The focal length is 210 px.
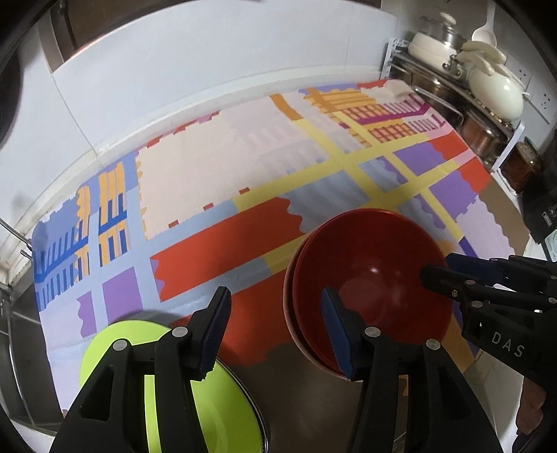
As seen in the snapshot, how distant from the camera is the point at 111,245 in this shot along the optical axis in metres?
0.222

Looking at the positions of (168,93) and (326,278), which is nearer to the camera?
(326,278)

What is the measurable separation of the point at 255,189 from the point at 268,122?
0.483 feet

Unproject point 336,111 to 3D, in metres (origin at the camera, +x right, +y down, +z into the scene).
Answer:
(0.113, -0.233, 0.339)

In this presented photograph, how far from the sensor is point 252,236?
22.3 cm

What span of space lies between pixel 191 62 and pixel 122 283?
1.117 feet

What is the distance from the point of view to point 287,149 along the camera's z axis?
285 millimetres

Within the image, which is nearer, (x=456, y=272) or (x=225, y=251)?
(x=456, y=272)

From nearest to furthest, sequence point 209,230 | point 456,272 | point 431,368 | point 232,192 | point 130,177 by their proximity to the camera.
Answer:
point 431,368
point 456,272
point 209,230
point 232,192
point 130,177

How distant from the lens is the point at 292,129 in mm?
309

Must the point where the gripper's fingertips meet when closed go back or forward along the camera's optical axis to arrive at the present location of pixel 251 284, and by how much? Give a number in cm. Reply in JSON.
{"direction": "forward", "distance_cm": 6.9}

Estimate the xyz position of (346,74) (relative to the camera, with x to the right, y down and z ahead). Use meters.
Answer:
(0.164, -0.378, 0.371)

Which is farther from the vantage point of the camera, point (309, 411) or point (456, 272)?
point (309, 411)

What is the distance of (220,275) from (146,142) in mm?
283

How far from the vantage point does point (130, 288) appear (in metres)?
0.197

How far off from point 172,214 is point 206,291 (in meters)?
0.110

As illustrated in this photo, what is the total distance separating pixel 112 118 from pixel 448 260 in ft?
1.553

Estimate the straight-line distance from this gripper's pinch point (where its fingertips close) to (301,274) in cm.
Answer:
2.0

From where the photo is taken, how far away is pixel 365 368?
0.062 metres

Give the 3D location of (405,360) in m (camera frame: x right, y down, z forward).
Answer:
(0.050, 0.047, 0.061)

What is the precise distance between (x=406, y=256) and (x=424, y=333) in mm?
63

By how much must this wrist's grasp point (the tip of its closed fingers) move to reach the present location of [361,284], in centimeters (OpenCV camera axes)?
(7.2, 0.6, 3.6)

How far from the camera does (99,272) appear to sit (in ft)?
0.674

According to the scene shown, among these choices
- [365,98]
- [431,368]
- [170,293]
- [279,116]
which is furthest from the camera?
[365,98]

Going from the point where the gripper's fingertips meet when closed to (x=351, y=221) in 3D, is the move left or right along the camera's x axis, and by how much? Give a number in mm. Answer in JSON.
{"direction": "right", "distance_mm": 55}

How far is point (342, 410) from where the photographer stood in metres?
0.138

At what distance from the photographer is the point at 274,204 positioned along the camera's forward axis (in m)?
0.241
